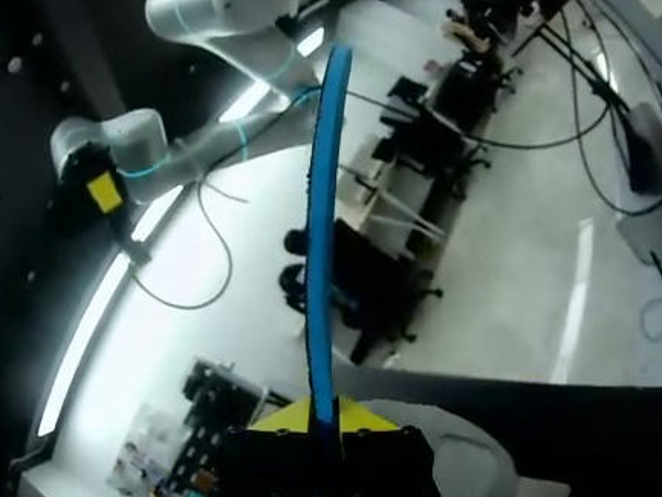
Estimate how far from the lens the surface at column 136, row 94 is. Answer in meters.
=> Depth: 2.499m.
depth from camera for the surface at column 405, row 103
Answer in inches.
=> Roughly 97.5in from the viewpoint.
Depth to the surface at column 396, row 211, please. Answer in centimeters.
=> The surface at column 396, row 211 sits about 317.4cm away.
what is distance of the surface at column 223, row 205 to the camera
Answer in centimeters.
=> The surface at column 223, row 205 sits about 320.6cm away.
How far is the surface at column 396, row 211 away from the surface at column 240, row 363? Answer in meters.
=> They're about 2.095m apart.
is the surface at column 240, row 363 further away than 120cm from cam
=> yep
